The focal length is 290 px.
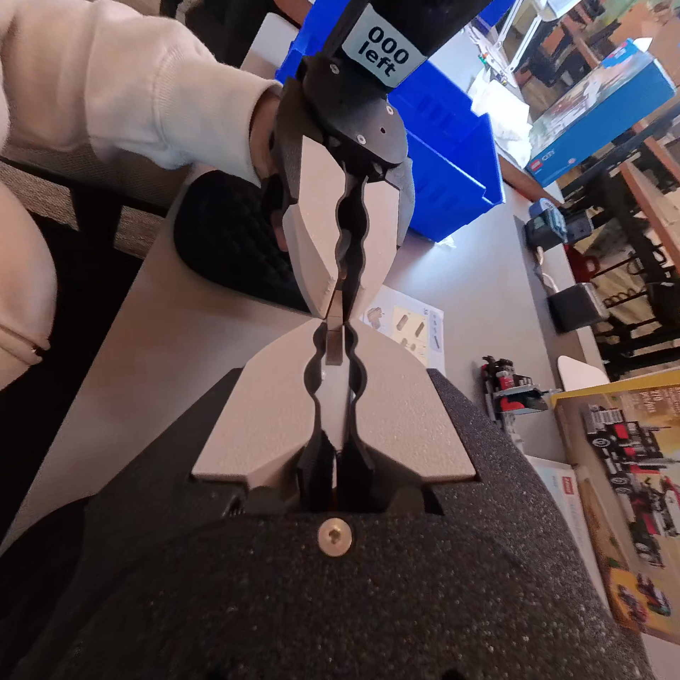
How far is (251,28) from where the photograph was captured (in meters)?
0.667

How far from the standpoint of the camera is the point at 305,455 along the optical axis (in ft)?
0.227

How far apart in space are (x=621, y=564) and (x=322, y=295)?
46.9 centimetres

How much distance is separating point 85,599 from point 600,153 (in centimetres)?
529.9

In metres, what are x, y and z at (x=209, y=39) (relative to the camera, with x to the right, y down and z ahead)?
(-0.335, -0.768, 0.730)

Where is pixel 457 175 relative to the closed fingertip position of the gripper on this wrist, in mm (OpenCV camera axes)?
(136, -179, 180)

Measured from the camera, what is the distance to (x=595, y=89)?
60.3cm

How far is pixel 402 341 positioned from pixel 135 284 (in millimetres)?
258

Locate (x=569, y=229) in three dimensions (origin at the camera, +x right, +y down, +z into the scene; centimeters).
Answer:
(48.3, -23.2, 60.0)

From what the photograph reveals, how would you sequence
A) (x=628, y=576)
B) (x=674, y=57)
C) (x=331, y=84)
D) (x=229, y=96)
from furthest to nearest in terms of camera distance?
(x=674, y=57) > (x=628, y=576) > (x=229, y=96) > (x=331, y=84)

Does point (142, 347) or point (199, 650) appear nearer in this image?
point (199, 650)

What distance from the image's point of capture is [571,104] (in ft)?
2.148

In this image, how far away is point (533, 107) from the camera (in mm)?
3503

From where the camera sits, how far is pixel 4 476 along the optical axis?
0.192m

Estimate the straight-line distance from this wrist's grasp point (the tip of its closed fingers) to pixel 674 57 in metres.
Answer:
3.149

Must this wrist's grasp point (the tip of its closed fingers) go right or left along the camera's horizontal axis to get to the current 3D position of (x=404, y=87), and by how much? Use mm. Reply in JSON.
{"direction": "right", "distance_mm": 97}

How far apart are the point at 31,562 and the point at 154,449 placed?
0.478 ft

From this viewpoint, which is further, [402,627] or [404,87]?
[404,87]

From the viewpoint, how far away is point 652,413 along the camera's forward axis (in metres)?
0.330

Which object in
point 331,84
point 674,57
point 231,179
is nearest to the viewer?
point 331,84

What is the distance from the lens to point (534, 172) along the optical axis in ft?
2.184

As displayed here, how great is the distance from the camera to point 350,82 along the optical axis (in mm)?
165

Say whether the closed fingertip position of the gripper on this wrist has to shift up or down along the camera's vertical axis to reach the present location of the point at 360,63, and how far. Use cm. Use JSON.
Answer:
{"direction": "up", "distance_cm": 15.1}

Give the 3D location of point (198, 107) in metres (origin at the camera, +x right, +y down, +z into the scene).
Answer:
(-0.096, -0.158, 0.194)

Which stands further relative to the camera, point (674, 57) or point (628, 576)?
point (674, 57)

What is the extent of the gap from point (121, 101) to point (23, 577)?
0.285 metres

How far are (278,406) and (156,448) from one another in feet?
0.100
